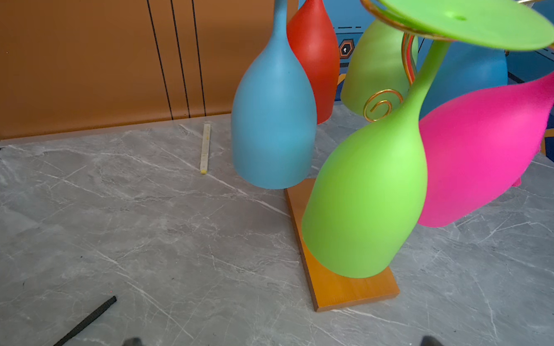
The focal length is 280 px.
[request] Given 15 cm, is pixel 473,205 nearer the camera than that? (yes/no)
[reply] no
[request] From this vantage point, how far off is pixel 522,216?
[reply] approximately 51.6 cm
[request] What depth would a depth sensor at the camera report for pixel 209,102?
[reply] approximately 65.0 cm
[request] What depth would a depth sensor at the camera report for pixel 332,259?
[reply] approximately 20.8 cm
